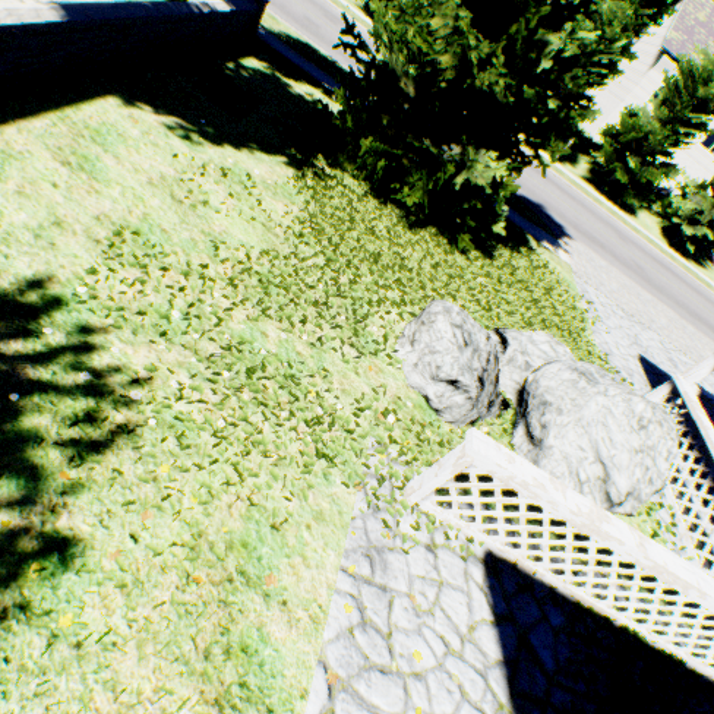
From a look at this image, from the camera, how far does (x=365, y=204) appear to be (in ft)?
30.2

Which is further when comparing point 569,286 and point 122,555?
point 569,286

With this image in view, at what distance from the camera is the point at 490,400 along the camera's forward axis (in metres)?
6.57

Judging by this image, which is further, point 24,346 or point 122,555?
point 24,346

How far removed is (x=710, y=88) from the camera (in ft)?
76.4

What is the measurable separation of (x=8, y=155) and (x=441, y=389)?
5636 mm

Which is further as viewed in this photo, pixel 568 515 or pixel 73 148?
pixel 73 148

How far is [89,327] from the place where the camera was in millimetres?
4146

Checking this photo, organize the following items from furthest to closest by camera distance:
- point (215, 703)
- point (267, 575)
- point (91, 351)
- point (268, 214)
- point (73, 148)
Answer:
1. point (268, 214)
2. point (73, 148)
3. point (91, 351)
4. point (267, 575)
5. point (215, 703)

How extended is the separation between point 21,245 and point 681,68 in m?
30.6

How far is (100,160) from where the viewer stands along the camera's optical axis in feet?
18.7

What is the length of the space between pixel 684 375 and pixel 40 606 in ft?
33.8

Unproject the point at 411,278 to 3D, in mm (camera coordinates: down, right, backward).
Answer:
(-1354, 924, -8125)

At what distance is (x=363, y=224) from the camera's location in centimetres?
844

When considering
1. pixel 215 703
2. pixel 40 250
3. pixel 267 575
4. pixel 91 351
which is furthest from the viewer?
pixel 40 250

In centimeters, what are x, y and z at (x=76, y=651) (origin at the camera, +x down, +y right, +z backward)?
(176, -168, -272)

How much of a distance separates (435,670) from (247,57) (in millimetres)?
12449

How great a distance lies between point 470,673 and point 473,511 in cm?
139

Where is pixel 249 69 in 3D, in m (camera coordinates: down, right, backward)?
(-6.56, -2.47, -10.55)

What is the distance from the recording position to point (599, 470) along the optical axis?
5.76 metres

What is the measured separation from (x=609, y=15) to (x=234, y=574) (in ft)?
96.1

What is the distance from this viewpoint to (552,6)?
8624mm

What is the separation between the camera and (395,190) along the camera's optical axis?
413 inches
